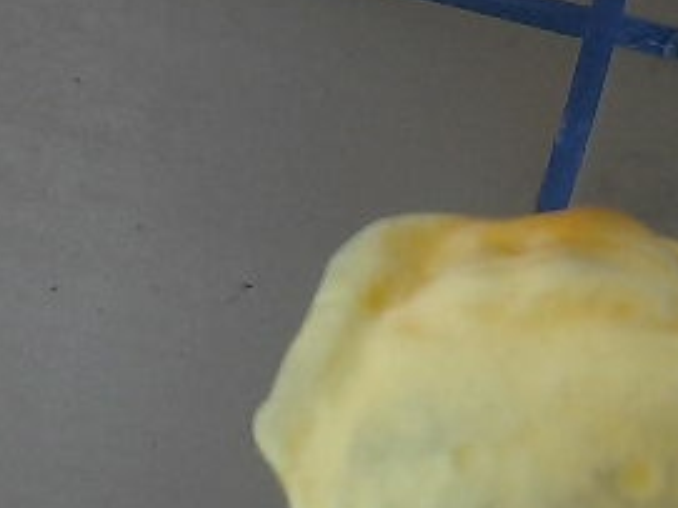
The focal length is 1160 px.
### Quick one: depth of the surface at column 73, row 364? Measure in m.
0.409 meters.

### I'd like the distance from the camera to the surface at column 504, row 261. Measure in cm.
15.1 centimeters.

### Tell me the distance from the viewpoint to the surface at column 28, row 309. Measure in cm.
40.9 centimeters.

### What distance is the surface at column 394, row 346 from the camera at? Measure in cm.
14.7 centimeters.

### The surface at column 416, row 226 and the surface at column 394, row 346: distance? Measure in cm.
2.6 centimeters.

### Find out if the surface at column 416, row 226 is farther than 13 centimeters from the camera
Yes.

